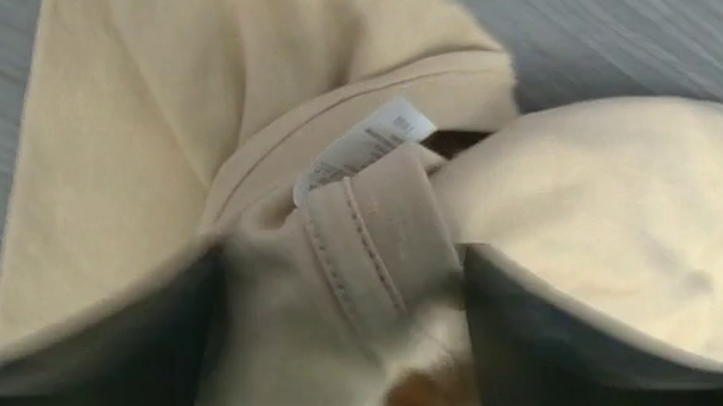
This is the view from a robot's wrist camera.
Cutting the print down the middle and keeping only the left piece, would you still have most of the cloth at (226, 21)? Format: JSON
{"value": "yes"}

Which way should the camera pan to push the cloth at (226, 21) further from the centre of the view, right or left? Format: JSON
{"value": "right"}

